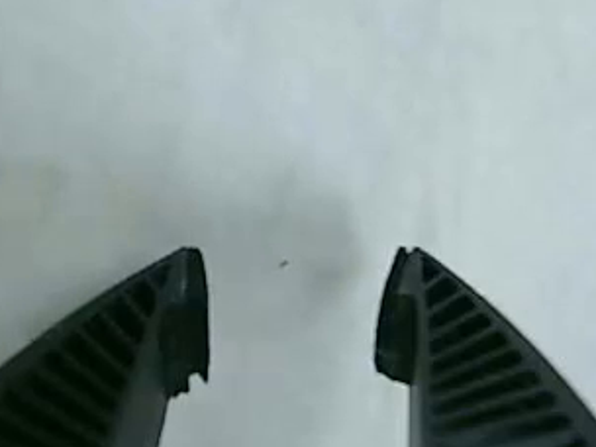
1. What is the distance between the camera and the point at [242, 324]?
0.134m.
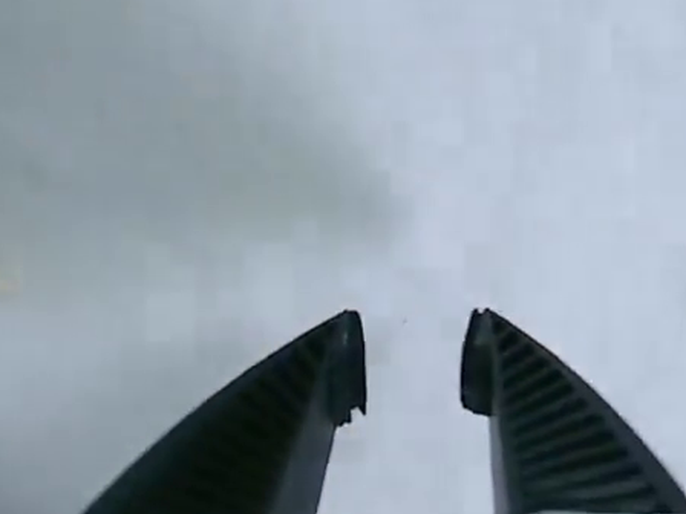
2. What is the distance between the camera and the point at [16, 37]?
0.139m.
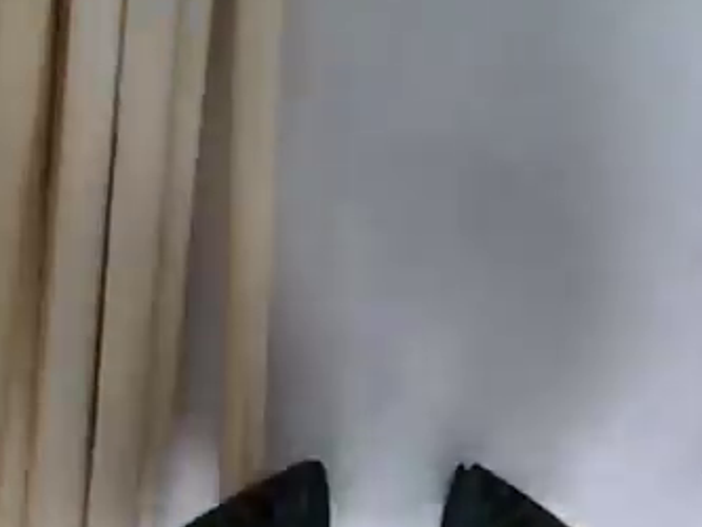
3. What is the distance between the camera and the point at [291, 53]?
0.121m.
